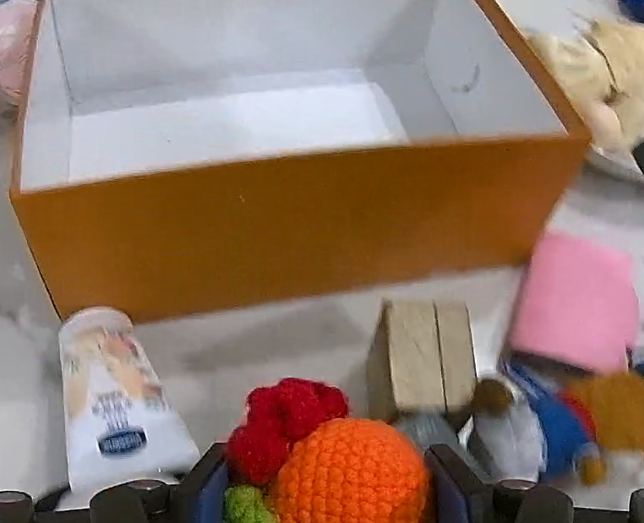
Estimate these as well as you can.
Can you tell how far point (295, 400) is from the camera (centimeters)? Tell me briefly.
Measured from the camera, point (295, 400) is 13.4 centimeters away.

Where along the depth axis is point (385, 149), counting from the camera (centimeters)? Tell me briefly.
Looking through the camera, point (385, 149) is about 28.7 centimeters away.

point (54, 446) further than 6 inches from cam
Yep

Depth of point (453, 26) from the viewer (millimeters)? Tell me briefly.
The range from the camera to point (453, 26) is 438 millimeters.

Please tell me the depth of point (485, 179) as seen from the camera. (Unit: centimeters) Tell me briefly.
Relative to the camera, point (485, 179) sits at a depth of 32.0 centimeters.

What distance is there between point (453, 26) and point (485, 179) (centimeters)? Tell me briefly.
Point (453, 26) and point (485, 179) are 17.6 centimeters apart.

